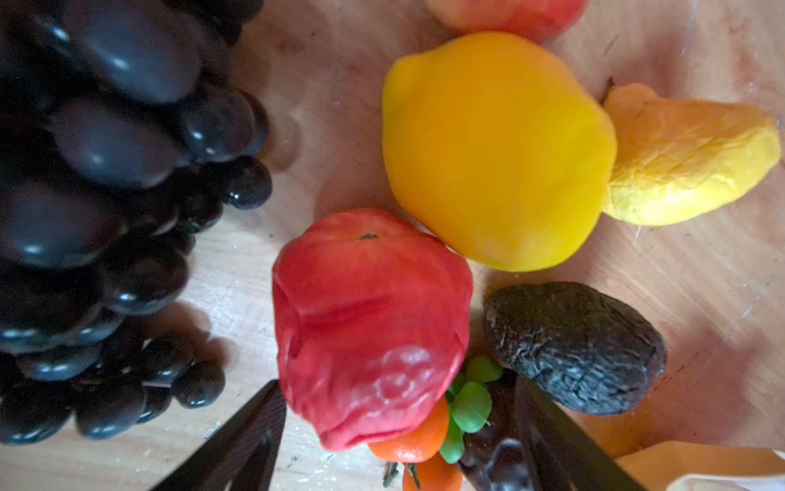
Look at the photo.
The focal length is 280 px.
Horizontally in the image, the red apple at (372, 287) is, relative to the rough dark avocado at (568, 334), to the left.
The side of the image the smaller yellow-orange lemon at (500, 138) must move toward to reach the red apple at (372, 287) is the left.
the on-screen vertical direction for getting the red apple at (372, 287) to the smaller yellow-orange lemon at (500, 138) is up
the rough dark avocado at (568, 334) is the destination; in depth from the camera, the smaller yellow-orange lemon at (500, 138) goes farther
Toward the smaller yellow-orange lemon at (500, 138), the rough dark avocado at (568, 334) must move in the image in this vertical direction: up.
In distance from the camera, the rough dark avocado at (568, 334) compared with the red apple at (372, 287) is farther.
